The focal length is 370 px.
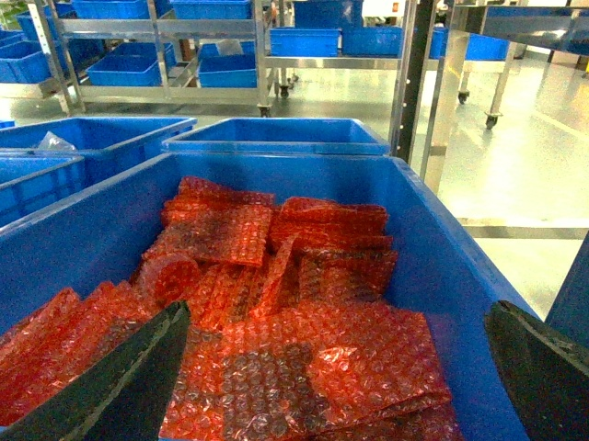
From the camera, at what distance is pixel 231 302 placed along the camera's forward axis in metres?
0.342

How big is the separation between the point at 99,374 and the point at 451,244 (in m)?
0.254

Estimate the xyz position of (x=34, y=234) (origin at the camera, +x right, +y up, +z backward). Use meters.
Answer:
(-0.207, -0.004, -0.287)

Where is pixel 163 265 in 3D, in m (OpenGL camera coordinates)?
(-0.133, -0.035, -0.359)

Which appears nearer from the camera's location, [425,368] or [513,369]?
[513,369]

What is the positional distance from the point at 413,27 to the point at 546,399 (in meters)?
0.757

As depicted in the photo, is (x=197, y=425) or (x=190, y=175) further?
(x=190, y=175)

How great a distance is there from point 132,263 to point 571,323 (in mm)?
414

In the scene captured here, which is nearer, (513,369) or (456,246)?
(513,369)

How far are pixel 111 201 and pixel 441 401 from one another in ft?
1.171

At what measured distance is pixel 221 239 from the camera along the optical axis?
1.413 feet

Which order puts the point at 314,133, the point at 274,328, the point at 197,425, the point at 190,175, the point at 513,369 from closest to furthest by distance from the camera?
the point at 513,369, the point at 197,425, the point at 274,328, the point at 190,175, the point at 314,133

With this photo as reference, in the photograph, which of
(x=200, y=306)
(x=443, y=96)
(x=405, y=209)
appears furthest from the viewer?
(x=443, y=96)

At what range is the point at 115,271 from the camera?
1.297 feet

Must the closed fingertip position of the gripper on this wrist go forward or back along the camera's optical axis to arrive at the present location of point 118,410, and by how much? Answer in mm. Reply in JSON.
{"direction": "back", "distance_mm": 35}

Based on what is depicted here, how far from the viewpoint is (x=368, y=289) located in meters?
0.431

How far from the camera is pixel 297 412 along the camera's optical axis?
0.221 metres

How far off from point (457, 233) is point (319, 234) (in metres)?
0.192

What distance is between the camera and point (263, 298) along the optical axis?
32.9 cm

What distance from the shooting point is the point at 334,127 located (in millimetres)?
956

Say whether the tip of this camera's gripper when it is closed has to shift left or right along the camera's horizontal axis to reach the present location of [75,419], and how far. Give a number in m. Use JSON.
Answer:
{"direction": "left", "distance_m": 0.045}

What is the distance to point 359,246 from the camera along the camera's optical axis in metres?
0.455

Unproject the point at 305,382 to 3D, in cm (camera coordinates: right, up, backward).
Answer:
(0.3, -10.0, -23.9)

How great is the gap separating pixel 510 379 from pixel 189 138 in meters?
0.642

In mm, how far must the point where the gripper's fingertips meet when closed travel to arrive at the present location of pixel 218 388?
174

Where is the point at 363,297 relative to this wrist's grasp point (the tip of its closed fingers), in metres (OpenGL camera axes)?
(0.062, -0.054, -0.315)

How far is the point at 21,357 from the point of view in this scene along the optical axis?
241 millimetres
